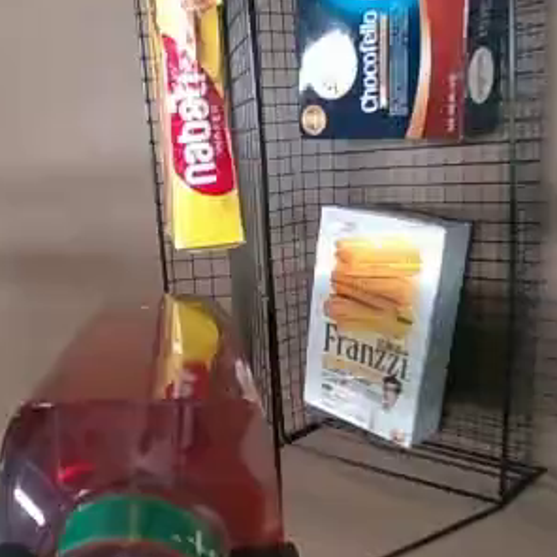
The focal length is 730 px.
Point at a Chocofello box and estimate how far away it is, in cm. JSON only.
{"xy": [388, 10], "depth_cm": 43.1}
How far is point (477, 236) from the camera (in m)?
0.49
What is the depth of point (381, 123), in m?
0.46
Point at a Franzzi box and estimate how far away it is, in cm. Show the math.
Pixel: (382, 326)
Opposite edges: (364, 430), (398, 211)
Apparent size = √((398 − 364)² + (430 − 211)²) = 222 px
Real size ≈ 15.9 cm
Depth = focal length × real size / apparent size = 730 × 15.9 / 222 = 52.3 cm
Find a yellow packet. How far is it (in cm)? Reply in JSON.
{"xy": [190, 76], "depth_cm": 35.4}
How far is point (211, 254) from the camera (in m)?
0.68
